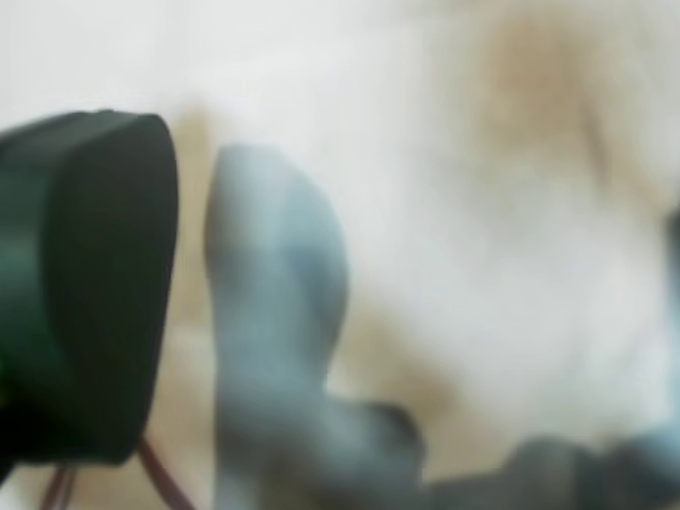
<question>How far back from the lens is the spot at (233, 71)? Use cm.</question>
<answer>13.3 cm</answer>
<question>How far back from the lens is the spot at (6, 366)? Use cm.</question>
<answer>7.4 cm</answer>
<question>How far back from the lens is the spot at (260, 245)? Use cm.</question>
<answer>13.6 cm</answer>
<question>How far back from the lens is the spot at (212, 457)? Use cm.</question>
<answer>14.4 cm</answer>
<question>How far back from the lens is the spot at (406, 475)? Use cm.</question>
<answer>13.2 cm</answer>
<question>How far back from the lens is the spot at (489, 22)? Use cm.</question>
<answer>11.7 cm</answer>
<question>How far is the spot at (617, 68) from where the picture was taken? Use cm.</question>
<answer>11.2 cm</answer>
